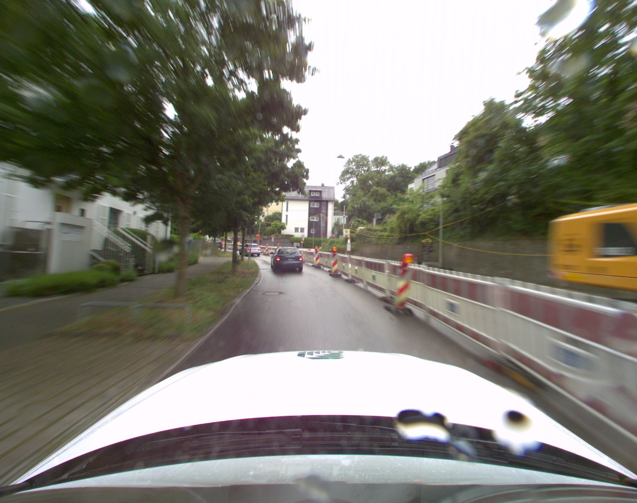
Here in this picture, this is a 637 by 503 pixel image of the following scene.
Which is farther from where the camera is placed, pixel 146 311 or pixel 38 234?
pixel 38 234

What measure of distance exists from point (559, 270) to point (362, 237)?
86.6ft

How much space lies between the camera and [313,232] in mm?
52913

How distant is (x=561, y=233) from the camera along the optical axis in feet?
15.6

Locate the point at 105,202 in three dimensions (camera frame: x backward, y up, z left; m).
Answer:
(-13.66, 2.40, 10.45)

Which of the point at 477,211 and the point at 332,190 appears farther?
the point at 332,190

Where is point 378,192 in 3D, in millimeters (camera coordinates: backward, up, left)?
(-60296, 12657, -13062)

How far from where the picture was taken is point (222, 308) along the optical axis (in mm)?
6317

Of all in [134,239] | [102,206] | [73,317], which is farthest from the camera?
[102,206]

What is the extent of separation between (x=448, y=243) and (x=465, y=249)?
1.79 metres

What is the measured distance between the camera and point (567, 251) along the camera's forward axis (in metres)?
4.61

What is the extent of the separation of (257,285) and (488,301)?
26.5 ft

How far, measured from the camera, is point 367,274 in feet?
31.6

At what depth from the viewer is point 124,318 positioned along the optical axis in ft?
15.8

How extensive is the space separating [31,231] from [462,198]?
1907 centimetres

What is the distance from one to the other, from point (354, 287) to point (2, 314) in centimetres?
858

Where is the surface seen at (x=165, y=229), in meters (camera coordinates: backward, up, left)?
(-20.13, 1.55, 11.03)

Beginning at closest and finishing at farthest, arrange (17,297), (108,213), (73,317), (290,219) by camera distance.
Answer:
(73,317), (17,297), (108,213), (290,219)

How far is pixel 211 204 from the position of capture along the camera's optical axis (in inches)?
336

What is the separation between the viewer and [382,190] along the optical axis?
61255 millimetres

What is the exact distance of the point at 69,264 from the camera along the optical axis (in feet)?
31.4

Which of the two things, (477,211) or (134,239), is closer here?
(134,239)

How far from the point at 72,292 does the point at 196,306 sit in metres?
4.62
